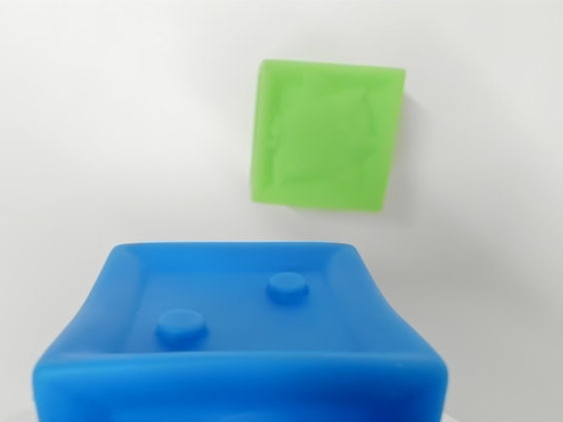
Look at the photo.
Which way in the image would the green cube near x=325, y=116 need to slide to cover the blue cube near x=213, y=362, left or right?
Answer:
left
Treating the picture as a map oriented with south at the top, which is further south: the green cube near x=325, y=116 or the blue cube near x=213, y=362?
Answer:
the green cube
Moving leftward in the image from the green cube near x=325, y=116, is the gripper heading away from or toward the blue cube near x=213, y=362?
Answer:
toward
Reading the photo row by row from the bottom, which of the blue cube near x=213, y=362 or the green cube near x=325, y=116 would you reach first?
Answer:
the blue cube
